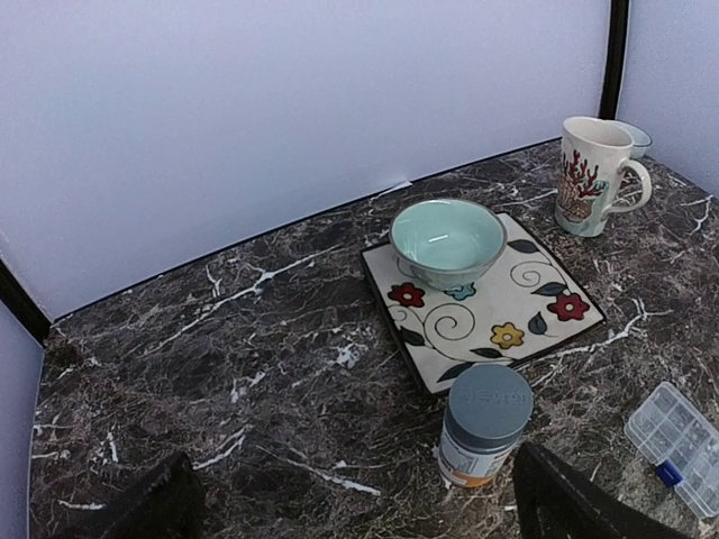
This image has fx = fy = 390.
Distance of the spot at [182, 243] from the lens in centimetres? Round it. Number only.
53
Determine whether the spot at [604, 453] is located at a distance greater than 10 cm from the camera.
Yes.
What is the distance between the spot at [604, 453] and the spot at [556, 244], measured point to point in centimetres? Round it. Number only.
27
camera to the spot at [64, 65] distance pls
Measure in centimetres. Round it. Number only.
32
